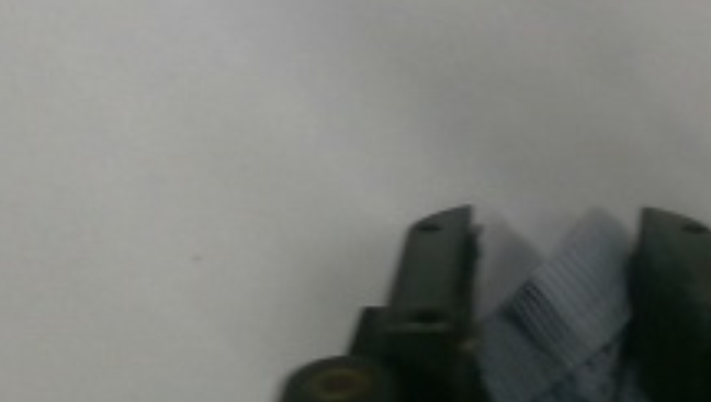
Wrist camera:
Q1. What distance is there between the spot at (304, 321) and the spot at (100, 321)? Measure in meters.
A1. Straight line: 0.030m.

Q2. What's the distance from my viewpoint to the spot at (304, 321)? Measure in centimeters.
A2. Around 11.1cm.

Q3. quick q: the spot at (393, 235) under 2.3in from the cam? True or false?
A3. false

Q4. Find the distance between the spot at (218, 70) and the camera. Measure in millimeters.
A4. It's 124mm away.

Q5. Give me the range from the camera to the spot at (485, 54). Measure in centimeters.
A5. About 12.2cm from the camera.

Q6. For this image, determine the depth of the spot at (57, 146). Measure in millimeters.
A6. I'd say 122mm.

